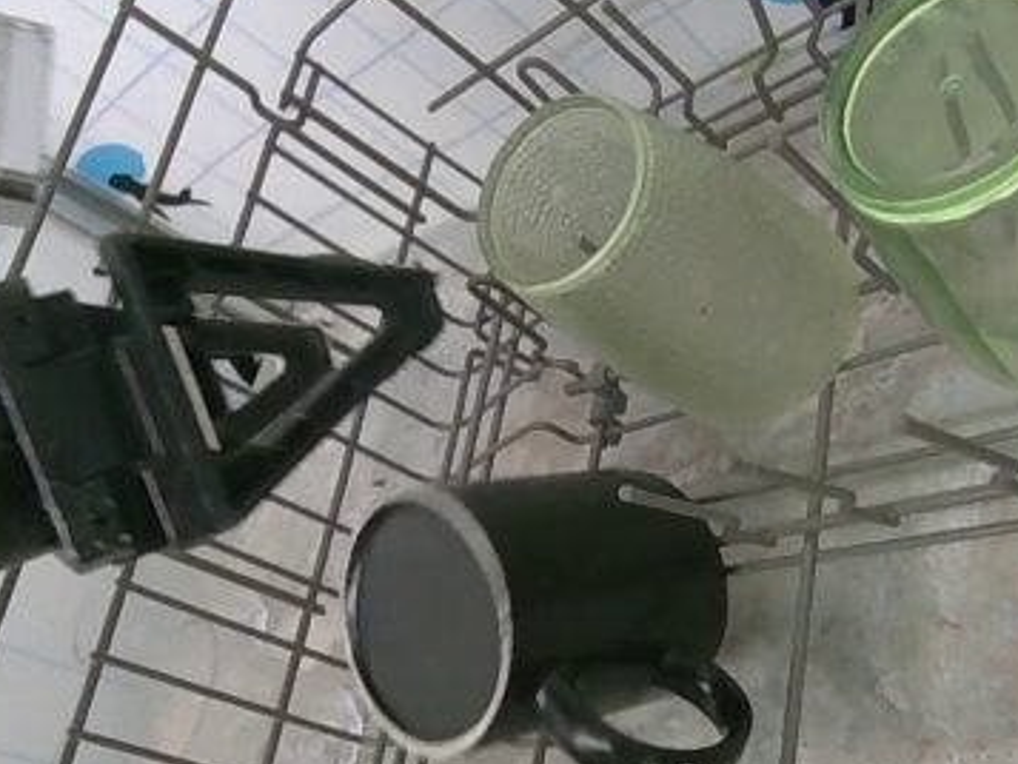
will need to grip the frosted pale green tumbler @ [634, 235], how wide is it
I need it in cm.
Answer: 6.9 cm
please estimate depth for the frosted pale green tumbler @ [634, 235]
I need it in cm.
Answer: 29.6 cm
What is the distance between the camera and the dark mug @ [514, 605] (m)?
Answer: 0.309 m
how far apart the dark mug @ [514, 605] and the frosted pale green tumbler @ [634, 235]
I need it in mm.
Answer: 105 mm
